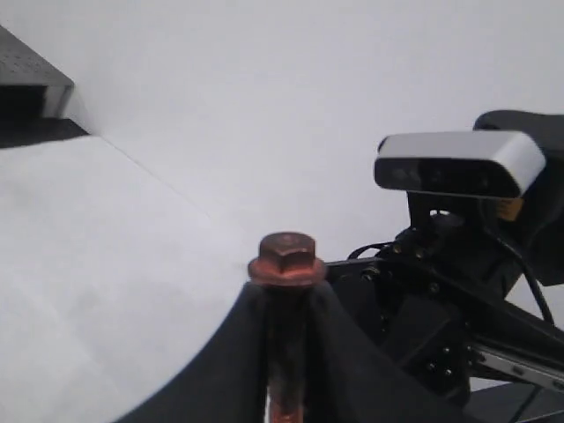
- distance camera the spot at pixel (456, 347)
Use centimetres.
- Looks like 19.5 cm.
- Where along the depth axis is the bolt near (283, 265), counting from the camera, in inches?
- Maybe 4.1 in.
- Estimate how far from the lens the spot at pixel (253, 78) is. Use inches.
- Its depth is about 27.1 in.
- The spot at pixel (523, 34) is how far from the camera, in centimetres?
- I'd estimate 54.7 cm.
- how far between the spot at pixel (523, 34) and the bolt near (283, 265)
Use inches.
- Around 22.6 in.
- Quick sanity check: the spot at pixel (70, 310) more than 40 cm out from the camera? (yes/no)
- yes
